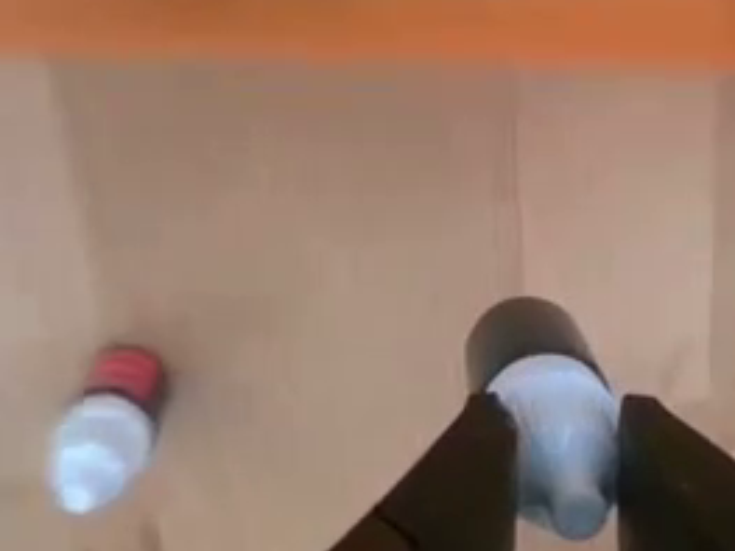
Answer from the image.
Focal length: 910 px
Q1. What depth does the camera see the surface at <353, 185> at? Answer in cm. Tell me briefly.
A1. About 20 cm.

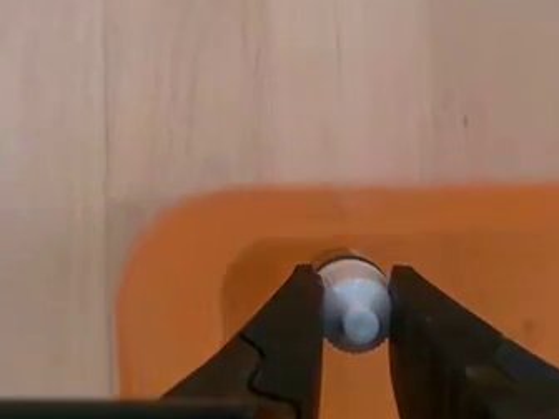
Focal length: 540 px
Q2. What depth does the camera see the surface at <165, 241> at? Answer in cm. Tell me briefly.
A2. About 15 cm.

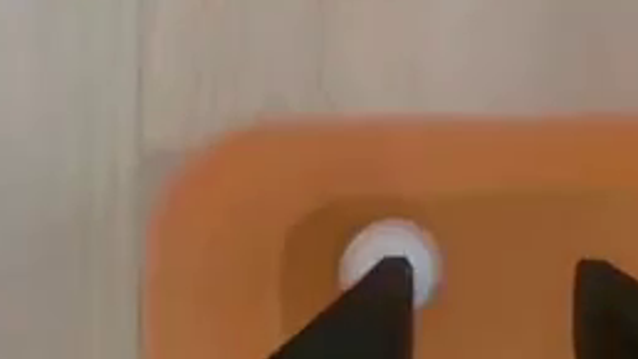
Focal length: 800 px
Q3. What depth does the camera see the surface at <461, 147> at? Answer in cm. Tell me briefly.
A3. About 18 cm.

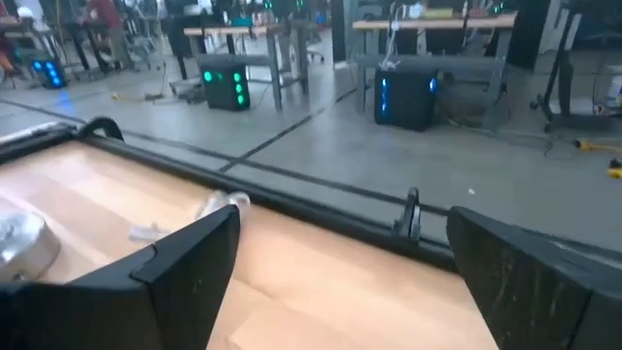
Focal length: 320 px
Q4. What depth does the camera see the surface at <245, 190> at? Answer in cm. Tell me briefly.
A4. About 41 cm.

